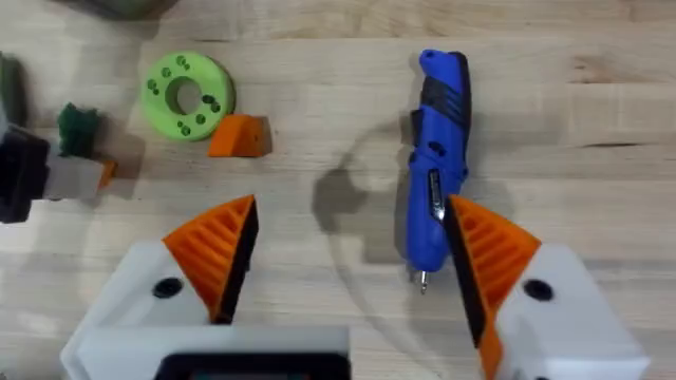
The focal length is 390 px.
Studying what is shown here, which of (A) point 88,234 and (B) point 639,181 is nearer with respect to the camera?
(B) point 639,181

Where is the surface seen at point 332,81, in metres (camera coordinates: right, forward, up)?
(-0.010, 0.388, 0.102)

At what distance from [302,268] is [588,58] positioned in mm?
347

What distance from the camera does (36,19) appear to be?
411 mm

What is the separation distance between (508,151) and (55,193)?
1.343 feet

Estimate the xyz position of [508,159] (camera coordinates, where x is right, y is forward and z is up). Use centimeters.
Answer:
(16.3, 37.9, 2.3)

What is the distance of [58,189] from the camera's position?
32.5cm

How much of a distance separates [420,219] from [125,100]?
1.079ft

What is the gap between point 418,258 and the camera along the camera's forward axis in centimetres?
35.2

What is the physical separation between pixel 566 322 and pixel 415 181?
0.248 m

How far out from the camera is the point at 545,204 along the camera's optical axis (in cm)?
37.9

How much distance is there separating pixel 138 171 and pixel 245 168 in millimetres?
117

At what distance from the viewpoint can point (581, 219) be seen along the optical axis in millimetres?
377

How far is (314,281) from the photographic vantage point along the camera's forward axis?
0.404m

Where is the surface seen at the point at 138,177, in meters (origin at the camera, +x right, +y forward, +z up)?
(-0.217, 0.413, 0.006)

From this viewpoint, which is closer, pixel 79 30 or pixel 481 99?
pixel 481 99

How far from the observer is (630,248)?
37.5 cm

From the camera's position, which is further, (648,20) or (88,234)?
(88,234)

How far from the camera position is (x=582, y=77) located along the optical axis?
368 millimetres

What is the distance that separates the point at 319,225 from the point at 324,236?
1.3 centimetres

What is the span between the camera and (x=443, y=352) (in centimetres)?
39.8
